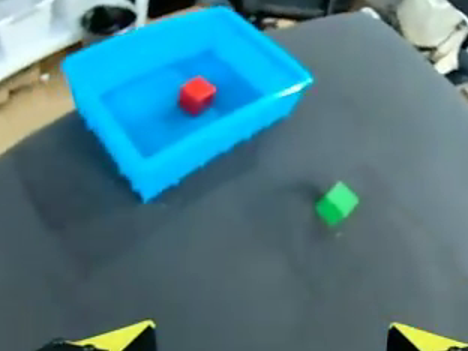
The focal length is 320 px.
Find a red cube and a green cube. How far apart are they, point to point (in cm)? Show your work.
Red cube: pixel (195, 95), depth ~ 32.5 cm
Green cube: pixel (339, 203), depth ~ 33.0 cm
Offset in the image plane ~ 19.6 cm
Depth offset = 33.0 - 32.5 = 0.5 cm
Distance = sqrt(offset in the image plane**2 + depth offset**2) = sqrt(19.6**2 + 0.5**2) = 19.6 cm
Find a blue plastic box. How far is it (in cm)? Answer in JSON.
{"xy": [126, 80], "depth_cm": 33.0}
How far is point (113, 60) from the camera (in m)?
0.290
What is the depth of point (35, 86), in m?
1.052
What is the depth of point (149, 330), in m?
0.114
